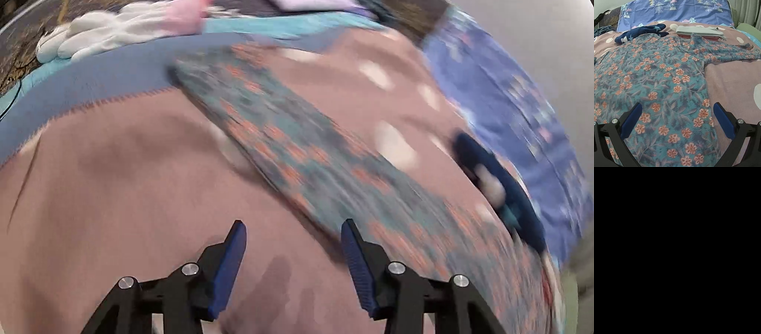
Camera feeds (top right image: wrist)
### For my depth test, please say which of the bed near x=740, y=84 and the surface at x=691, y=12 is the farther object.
the surface at x=691, y=12

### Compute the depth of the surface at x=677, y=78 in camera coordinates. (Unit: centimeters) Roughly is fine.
roughly 19 cm

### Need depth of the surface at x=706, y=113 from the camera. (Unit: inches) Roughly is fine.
roughly 6 in

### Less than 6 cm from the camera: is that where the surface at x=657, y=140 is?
no

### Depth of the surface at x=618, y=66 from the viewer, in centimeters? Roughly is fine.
roughly 23 cm

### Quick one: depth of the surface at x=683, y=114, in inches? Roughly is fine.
roughly 6 in

